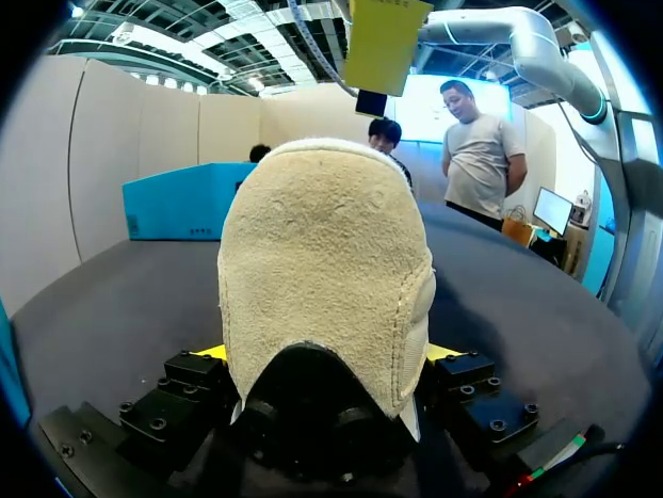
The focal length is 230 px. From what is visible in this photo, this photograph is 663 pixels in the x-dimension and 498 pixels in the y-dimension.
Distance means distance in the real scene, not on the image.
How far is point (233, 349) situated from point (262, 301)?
0.070 ft

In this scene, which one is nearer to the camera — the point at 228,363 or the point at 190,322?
the point at 228,363

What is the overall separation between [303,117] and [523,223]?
238.0 cm

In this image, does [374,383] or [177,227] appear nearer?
[374,383]

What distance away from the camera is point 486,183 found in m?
0.864

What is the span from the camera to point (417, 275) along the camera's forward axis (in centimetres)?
6.3

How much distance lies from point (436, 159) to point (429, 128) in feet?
0.913

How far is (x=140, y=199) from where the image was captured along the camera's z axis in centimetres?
35.1

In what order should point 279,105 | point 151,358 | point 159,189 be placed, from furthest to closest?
1. point 279,105
2. point 159,189
3. point 151,358

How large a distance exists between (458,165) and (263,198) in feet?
3.945

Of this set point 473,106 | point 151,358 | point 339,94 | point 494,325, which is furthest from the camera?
point 339,94

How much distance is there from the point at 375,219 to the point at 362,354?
0.123 ft

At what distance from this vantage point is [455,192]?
101.4 cm

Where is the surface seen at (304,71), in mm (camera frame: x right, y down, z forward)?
(-583, -3860, 3773)

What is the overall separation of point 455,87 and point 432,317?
4.029ft

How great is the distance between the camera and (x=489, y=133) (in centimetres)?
77.9

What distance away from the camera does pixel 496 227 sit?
91.4 centimetres

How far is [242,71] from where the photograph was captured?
3662 millimetres

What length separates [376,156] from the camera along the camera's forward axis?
6.2 cm

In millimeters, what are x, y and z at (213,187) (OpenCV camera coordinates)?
(-202, -108, 340)

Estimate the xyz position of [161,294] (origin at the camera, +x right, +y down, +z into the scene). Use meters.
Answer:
(-0.189, 0.049, 0.195)

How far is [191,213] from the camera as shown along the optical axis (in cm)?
35.6

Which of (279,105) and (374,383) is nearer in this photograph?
(374,383)
